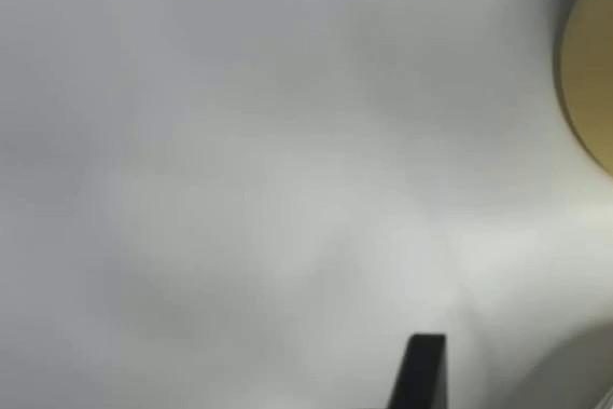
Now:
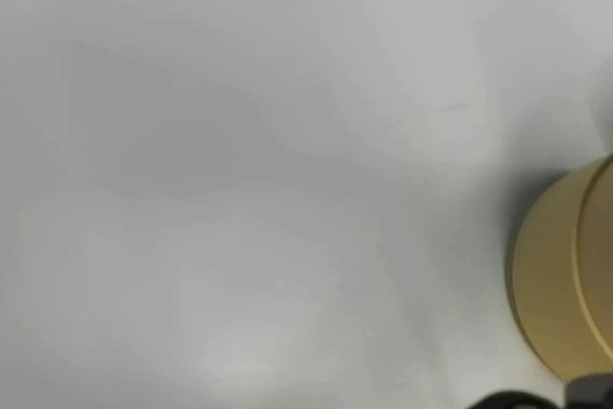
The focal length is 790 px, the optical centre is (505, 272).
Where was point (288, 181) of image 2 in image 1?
out of view
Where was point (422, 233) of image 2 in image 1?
[465, 31]
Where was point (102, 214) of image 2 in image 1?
[143, 13]
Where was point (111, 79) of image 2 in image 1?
out of view
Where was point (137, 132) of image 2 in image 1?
out of view
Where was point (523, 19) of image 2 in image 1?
out of view
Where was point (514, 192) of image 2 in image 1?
out of view
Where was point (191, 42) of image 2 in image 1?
out of view
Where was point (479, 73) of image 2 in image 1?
out of view
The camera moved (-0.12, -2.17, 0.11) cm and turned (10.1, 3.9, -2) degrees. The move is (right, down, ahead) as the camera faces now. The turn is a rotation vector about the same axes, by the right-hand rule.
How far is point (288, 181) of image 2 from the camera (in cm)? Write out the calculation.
Same point in image 1: out of view, so can't triangulate
Depth by eye ≈ 26.8 cm
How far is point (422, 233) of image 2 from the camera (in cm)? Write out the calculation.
Same point in image 1: (465, 31)
Lens distortion: small
Without the rotation = (465, 31) rotated by (-10.1, -3.9, 2) degrees = (419, 174)
Disparity in y = 174 − 233 = -59 px
Pixels from centre = 174 − 272 = -98 px
Depth = (focal length × move down − pixels from centre × move ahead) ÷ disparity = (790 × (-2.17) − (-98) × 0.11) ÷ (-59) = (-1714.3 − (-10.78)) ÷ (-59) = -1703.52 ÷ (-59) = 28.9 cm
